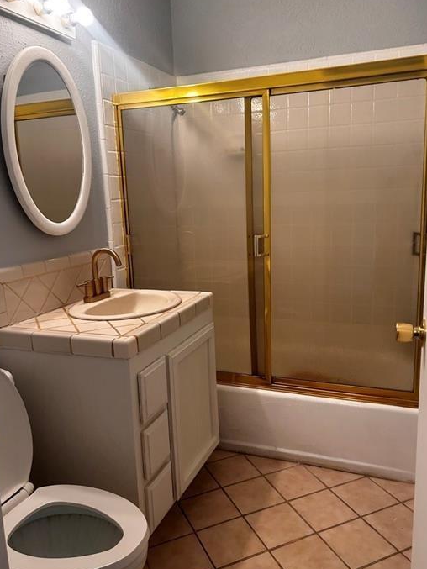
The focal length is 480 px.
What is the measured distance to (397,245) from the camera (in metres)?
2.23

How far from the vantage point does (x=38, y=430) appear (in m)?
1.65

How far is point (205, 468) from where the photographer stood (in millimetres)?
2302

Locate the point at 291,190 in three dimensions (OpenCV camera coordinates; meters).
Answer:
(0.39, -0.47, 2.38)

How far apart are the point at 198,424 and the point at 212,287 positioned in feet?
2.54

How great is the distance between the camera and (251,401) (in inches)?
93.6

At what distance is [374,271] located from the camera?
2301mm

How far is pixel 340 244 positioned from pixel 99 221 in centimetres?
118

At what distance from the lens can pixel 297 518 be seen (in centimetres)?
192

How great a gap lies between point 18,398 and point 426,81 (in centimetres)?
196

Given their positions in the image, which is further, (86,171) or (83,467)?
(86,171)

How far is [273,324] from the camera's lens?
2421 mm

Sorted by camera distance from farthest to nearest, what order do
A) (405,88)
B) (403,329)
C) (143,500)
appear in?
1. (405,88)
2. (143,500)
3. (403,329)

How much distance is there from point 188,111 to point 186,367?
1.30 meters

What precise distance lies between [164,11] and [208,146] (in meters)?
1.02

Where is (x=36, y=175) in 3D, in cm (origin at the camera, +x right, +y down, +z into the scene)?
(-67, -42, 181)

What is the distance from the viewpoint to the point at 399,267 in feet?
7.31

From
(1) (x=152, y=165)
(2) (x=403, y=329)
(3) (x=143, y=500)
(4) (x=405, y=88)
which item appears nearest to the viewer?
(2) (x=403, y=329)

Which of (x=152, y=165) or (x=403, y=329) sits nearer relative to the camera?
(x=403, y=329)

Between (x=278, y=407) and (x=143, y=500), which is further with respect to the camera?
(x=278, y=407)

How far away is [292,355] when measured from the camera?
2.46 m

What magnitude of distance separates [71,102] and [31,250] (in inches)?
26.3

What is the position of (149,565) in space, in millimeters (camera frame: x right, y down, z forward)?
(-232, 1013, 1721)
